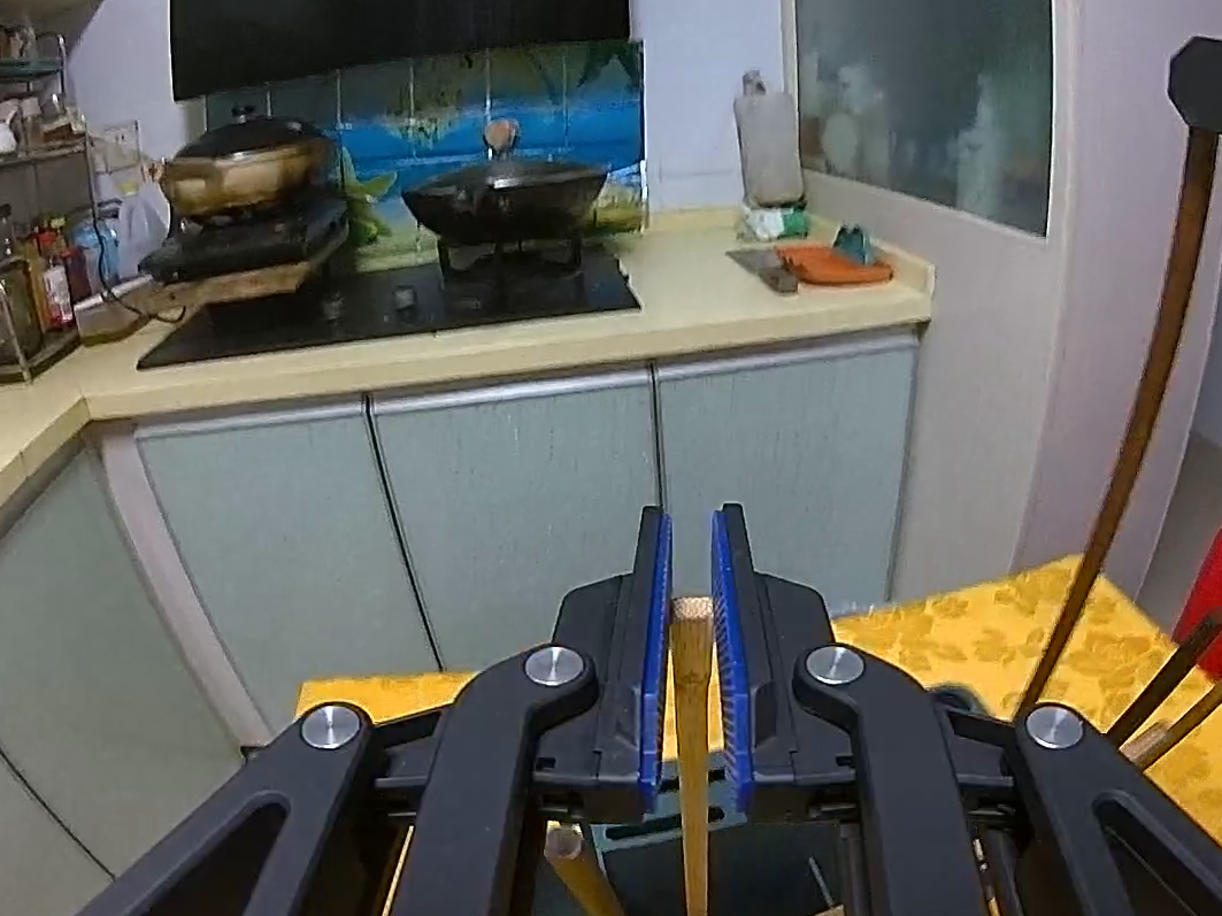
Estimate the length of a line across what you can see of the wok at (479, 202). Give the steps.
Real size ≈ 28.1 cm
Edge pixels: (409, 209), (598, 192)
Size in the image = √((598 - 409)² + (209 - 192)²) = 190 px
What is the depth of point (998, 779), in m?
0.061
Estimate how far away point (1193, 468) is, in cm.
177.9
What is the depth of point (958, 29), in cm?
78.4
